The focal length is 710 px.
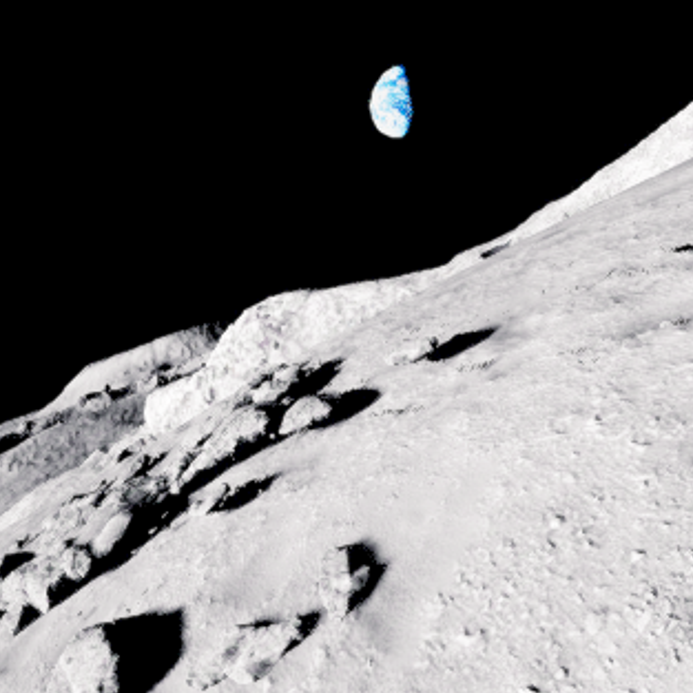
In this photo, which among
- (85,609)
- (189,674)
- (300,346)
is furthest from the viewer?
(300,346)

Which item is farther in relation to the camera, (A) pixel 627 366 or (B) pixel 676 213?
(B) pixel 676 213

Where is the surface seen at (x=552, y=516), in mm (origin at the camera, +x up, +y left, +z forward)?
(-1096, -1295, 4397)

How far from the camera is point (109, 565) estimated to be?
886 centimetres

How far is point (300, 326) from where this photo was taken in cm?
1784

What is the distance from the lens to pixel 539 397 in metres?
5.88

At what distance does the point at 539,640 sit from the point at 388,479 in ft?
8.24

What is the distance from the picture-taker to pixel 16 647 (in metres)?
8.19

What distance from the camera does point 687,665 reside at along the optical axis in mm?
3075

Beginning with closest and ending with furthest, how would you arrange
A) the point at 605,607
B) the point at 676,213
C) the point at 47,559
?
the point at 605,607 → the point at 676,213 → the point at 47,559

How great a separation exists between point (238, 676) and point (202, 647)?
0.87m

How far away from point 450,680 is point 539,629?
1.87 ft

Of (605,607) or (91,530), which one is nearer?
(605,607)

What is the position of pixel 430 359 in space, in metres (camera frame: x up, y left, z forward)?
(-0.21, -1.01, 8.70)

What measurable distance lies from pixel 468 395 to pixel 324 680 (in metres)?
3.30

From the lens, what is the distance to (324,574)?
5.05 m

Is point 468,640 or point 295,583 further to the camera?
point 295,583

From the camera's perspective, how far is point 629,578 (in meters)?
3.66

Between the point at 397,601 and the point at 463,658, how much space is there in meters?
0.81

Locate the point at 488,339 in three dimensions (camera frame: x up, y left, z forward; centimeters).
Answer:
(2, -158, 810)

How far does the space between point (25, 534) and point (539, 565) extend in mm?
15413

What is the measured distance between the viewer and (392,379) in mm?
8897

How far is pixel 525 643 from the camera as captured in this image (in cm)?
369
